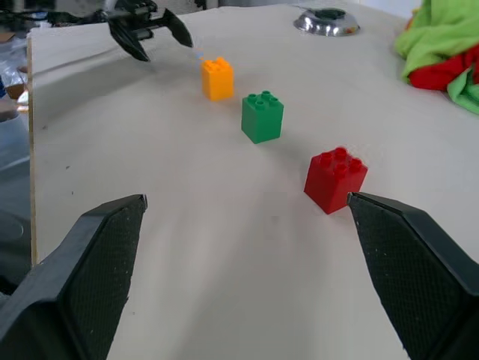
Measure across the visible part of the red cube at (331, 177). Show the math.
True size ~ 4.5 cm
Opposite edges: (313, 199), (351, 156)
Apparent size = sqrt((351 - 313)**2 + (199 - 156)**2) = 57 px
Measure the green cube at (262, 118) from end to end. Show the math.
True size ~ 5.0 cm
Opposite edges: (262, 92), (262, 141)
Apparent size = 141 - 92 = 49 px
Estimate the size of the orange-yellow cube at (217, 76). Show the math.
True size ~ 4.8 cm
Opposite edges: (216, 59), (219, 99)
Apparent size = sqrt((219 - 216)**2 + (99 - 59)**2) = 40 px
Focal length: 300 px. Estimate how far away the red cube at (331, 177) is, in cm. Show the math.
Distance from the camera = focal length * true size / apparent size = 300 * 4.5 / 57 = 23.7 cm
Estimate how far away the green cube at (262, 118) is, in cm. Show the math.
Distance from the camera = focal length * true size / apparent size = 300 * 5.0 / 49 = 30.6 cm
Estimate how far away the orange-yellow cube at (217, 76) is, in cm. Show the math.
Distance from the camera = focal length * true size / apparent size = 300 * 4.8 / 40 = 36.0 cm
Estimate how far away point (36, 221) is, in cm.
22.8
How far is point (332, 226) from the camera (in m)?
0.226
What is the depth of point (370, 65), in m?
0.476
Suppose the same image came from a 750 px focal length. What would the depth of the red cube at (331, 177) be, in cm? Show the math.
Distance from the camera = focal length * true size / apparent size = 750 * 4.5 / 57 = 59.2 cm
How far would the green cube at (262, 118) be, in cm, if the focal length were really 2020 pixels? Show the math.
Distance from the camera = focal length * true size / apparent size = 2020 * 5.0 / 49 = 206.1 cm
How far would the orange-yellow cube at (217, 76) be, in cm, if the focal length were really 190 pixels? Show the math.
Distance from the camera = focal length * true size / apparent size = 190 * 4.8 / 40 = 22.8 cm
